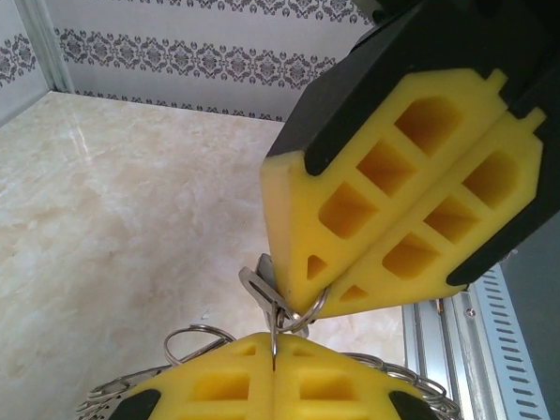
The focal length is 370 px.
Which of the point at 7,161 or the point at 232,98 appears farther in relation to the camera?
the point at 232,98

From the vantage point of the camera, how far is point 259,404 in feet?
0.198

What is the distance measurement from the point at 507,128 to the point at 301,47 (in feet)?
2.238

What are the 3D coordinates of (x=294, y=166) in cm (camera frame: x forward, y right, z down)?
(7.3, 0.3, -0.9)

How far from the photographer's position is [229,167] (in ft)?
1.981

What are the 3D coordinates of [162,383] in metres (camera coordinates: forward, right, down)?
(0.066, -0.021, 0.032)

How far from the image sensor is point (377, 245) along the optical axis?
0.081 meters

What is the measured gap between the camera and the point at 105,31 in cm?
74.1

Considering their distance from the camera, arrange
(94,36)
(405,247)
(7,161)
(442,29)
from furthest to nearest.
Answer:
(94,36) > (7,161) > (405,247) > (442,29)

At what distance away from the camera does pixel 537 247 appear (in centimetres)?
50.5

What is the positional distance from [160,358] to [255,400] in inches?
13.54

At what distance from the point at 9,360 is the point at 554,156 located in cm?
45.4

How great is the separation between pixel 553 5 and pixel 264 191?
0.068 metres

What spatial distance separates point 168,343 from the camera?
0.374 metres

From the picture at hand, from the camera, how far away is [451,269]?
0.085 meters

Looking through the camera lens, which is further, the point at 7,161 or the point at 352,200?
the point at 7,161

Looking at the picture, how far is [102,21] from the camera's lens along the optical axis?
728 mm
